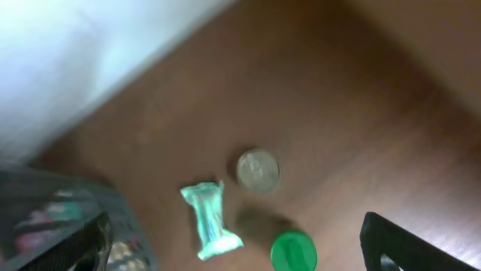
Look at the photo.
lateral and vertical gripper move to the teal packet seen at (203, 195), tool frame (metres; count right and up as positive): [-0.063, -0.201]
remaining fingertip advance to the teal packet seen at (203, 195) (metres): 0.270
